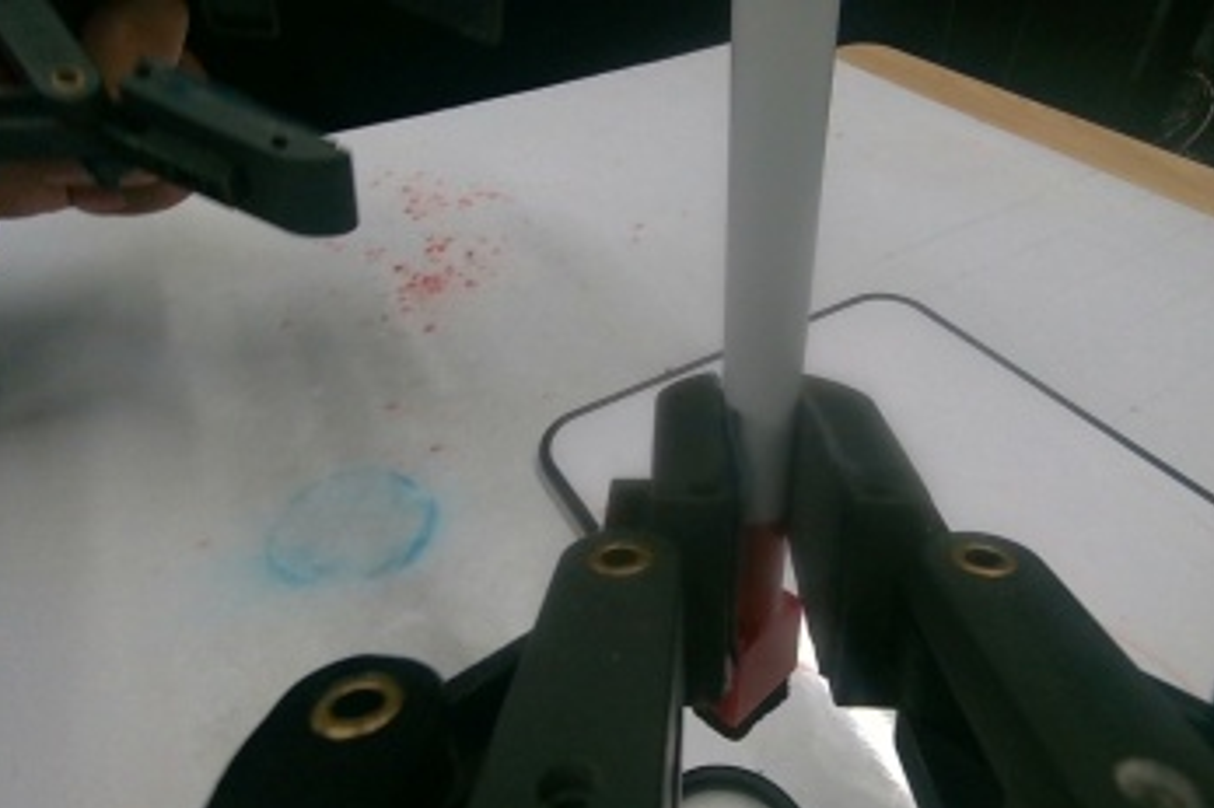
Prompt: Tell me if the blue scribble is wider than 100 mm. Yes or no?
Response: no

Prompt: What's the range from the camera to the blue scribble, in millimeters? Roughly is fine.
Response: 224 mm

